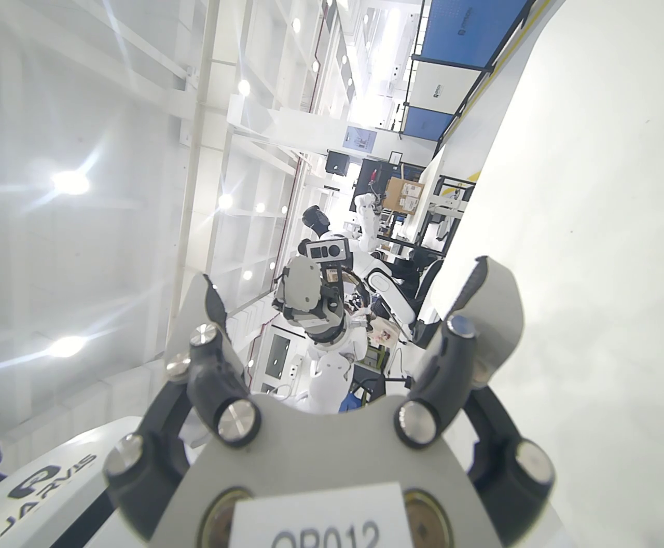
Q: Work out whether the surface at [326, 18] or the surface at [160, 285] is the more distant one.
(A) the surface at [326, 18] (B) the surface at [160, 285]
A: A
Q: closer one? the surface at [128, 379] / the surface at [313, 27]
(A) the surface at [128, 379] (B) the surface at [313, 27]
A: A
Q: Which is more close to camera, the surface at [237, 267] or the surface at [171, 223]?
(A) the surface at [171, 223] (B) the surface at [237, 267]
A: A
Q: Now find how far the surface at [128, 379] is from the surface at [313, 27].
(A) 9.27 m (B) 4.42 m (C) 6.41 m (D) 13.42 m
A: C
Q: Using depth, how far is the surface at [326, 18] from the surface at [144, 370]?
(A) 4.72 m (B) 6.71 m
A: B
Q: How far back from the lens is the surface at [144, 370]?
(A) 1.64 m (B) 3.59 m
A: B
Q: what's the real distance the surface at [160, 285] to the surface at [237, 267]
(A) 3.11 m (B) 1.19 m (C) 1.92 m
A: B
